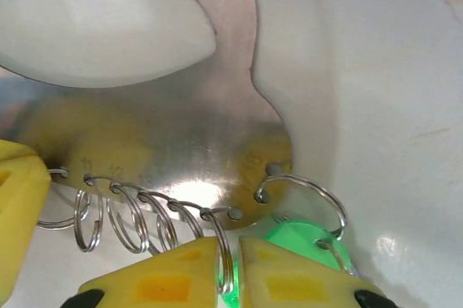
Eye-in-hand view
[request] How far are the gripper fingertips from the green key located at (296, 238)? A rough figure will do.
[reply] Estimated at 19 millimeters.
